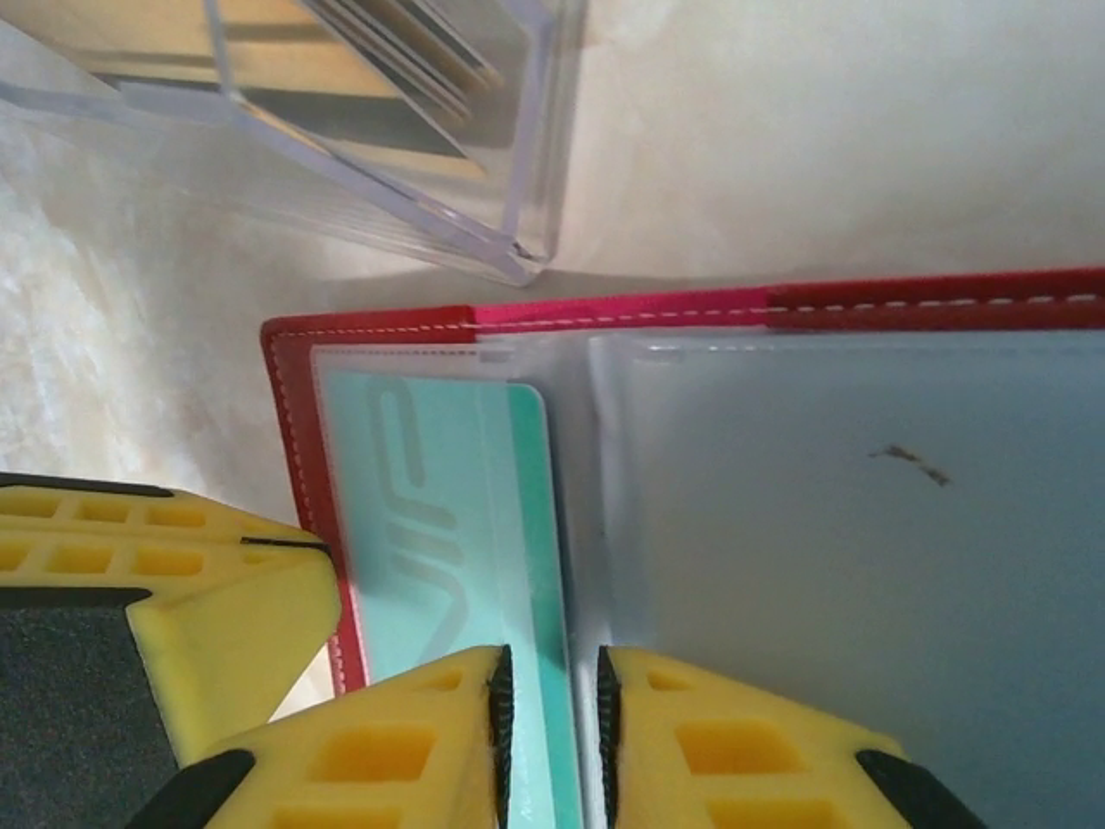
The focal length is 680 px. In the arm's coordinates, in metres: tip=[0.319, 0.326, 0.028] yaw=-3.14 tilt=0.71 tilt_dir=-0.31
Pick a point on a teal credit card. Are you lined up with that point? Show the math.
Teal credit card: pixel (439, 461)
Where the gripper would land if lowered straight down: (597, 648)
Gap right in the picture ≈ -0.030 m
Gap up in the picture ≈ 0.024 m
Picture right, in the arm's axes = (cos(yaw), sin(yaw)) = (cos(-3.14), sin(-3.14)) = (-1.000, -0.002)
Picture up, in the arm's axes = (-sin(yaw), cos(yaw)) = (0.002, -1.000)
Move = gap right × picture right + gap up × picture up = -0.030 × (-1.000, -0.002) + 0.024 × (0.002, -1.000) = (0.030, -0.024) m
Goal = tip + move = (0.319, 0.326) + (0.030, -0.024) = (0.349, 0.302) m
Length of the move = √(0.030² + (-0.024)²) = 0.038 m
Lined up (within 0.02 m)? 0.038 ≥ 0.02, so no
